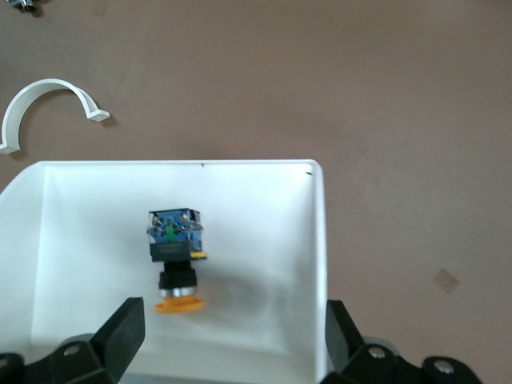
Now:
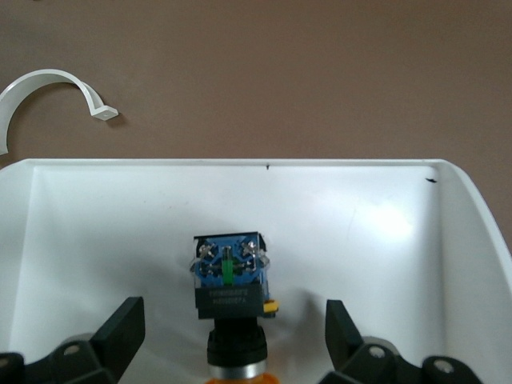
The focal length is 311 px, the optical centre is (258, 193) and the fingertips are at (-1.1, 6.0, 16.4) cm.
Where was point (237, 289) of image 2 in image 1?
[175, 243]
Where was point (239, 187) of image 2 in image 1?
[184, 179]
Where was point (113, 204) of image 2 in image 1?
[101, 193]
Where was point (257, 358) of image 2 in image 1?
[189, 285]
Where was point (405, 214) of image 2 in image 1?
[292, 196]
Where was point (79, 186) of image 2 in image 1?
[78, 180]
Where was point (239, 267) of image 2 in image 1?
[177, 230]
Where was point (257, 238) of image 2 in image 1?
[188, 212]
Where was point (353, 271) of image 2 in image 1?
[258, 234]
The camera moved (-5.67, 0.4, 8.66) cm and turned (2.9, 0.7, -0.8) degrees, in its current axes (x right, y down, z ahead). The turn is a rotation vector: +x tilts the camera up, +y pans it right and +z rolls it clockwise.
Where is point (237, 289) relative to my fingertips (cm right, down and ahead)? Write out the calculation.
Match in image 1: (175, 243)
Lens distortion: small
Corrected for the turn = (175, 243) rotated by (-2.9, -0.7, 0.8) degrees = (169, 258)
Parallax in x = 169 − 237 = -68 px
Pixels from centre = 169 − 258 = -89 px
Depth = (focal length × move right − pixels from centre × move ahead) ÷ parallax = (311 × (-5.67) − (-89) × 8.66) ÷ (-68) = (-1763.37 − (-770.74)) ÷ (-68) = -992.63 ÷ (-68) = 14.6 cm
Right of the camera = (x − centre x) × depth ÷ focal length = (237 − 258) × 14.6 ÷ 311 = -1.0 cm
Down from the camera = (y − centre y) × depth ÷ focal length = (289 − 193) × 14.6 ÷ 311 = 4.5 cm
From the fingertips = (right, down, depth) − fingertips = (-1.0, 4.5, 14.6) − (-1.1, 6.0, 16.4) = (0.1, -1.5, -1.8) cm
Is that point where the fingertips would close? maybe
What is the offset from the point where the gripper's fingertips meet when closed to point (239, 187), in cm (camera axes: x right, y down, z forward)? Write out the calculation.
Match in image 1: (184, 179)
Lens distortion: small
Corrected for the turn = (184, 179) rotated by (-2.9, -0.7, 0.8) degrees = (180, 194)
Parallax in x = 180 − 239 = -59 px
Pixels from centre = 180 − 258 = -78 px
Depth = (focal length × move right − pixels from centre × move ahead) ÷ parallax = (311 × (-5.67) − (-78) × 8.66) ÷ (-59) = (-1763.37 − (-675.48)) ÷ (-59) = -1087.89 ÷ (-59) = 18.4 cm
Right of the camera = (x − centre x) × depth ÷ focal length = (239 − 258) × 18.4 ÷ 311 = -1.1 cm
Down from the camera = (y − centre y) × depth ÷ focal length = (187 − 193) × 18.4 ÷ 311 = -0.4 cm
From the fingertips = (right, down, depth) − fingertips = (-1.1, -0.4, 18.4) − (-1.1, 6.0, 16.4) = (0.0, -6.4, 2.0) cm
Is that point where the fingertips would close? no
